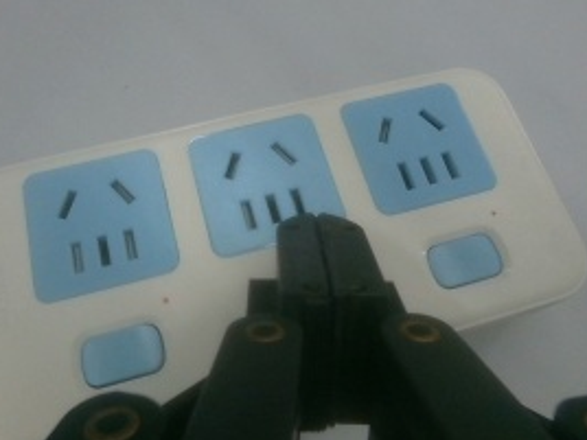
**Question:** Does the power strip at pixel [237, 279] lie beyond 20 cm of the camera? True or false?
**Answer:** False

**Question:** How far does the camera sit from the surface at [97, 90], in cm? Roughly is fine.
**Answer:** The range from the camera to the surface at [97, 90] is 16 cm.

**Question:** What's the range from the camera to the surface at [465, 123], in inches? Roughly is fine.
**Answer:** The distance between the lens and the surface at [465, 123] is 5 in.

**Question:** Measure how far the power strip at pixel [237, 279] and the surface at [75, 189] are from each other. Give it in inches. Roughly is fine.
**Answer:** The distance separating the power strip at pixel [237, 279] and the surface at [75, 189] is roughly 2 in.

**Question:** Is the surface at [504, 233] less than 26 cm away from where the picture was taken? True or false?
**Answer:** True

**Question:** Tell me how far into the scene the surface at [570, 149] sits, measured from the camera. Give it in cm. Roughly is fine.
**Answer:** Seen from the camera, the surface at [570, 149] lies at a depth of 17 cm.

